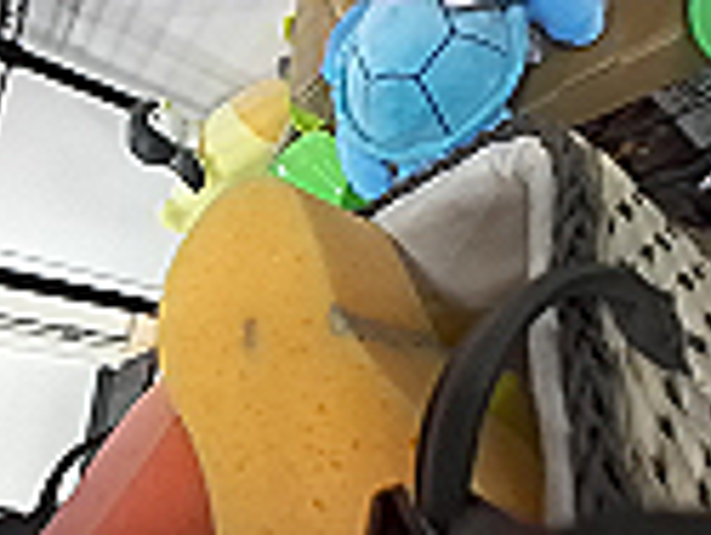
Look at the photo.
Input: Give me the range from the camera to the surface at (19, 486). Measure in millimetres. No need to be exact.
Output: About 2598 mm from the camera.
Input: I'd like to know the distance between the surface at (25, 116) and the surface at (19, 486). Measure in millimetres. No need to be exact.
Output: About 2521 mm.
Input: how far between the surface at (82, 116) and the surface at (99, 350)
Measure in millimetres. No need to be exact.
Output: roughly 2324 mm
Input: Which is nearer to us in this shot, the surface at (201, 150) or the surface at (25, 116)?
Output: It looks like the surface at (201, 150) is nearer.
